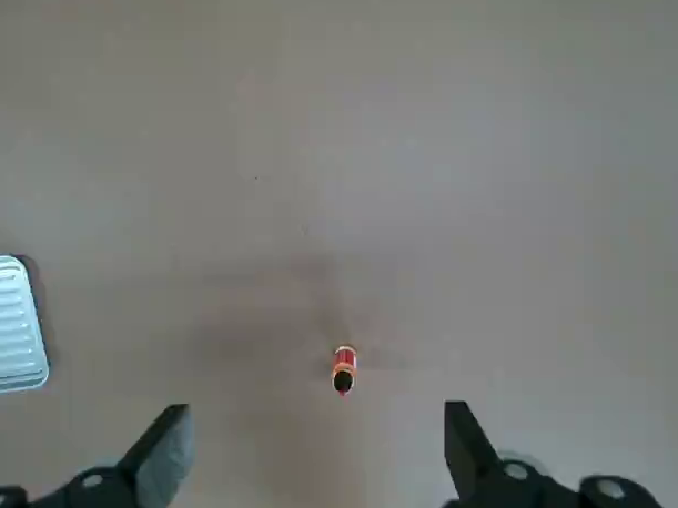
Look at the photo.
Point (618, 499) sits eight centimetres from the camera.
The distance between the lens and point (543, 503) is nine centimetres.
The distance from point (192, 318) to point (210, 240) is twelve centimetres.
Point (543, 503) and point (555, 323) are fifty-nine centimetres apart.
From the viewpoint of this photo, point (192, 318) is sixty-three centimetres away.
